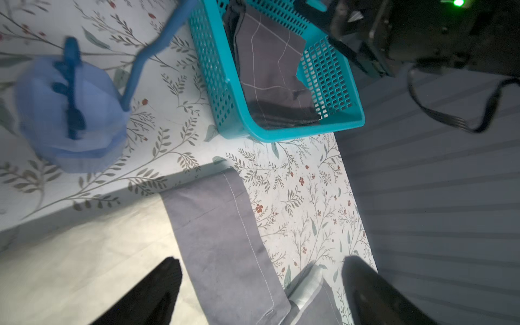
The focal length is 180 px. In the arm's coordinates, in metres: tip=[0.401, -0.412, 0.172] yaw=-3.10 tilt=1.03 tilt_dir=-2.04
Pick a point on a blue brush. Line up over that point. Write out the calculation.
Blue brush: pixel (70, 112)
Going straight down, the gripper lands at: (179, 251)
Error right in the image: about -0.096 m
Error up in the image: about 0.076 m
Image right, in the arm's axes = (cos(yaw), sin(yaw)) = (cos(-3.10), sin(-3.10)) = (-0.999, -0.042)
Image up, in the arm's axes = (-sin(yaw), cos(yaw)) = (0.042, -0.999)
Move = error right * image right + error up * image up = -0.096 * (-0.999, -0.042) + 0.076 * (0.042, -0.999) = (0.099, -0.072) m
Goal = tip + move = (0.401, -0.412) + (0.099, -0.072) = (0.500, -0.484) m
Distance to move = sqrt(0.099^2 + (-0.072)^2) = 0.122 m
Lined up before moving (within 0.02 m)? 0.122 >= 0.02, so no
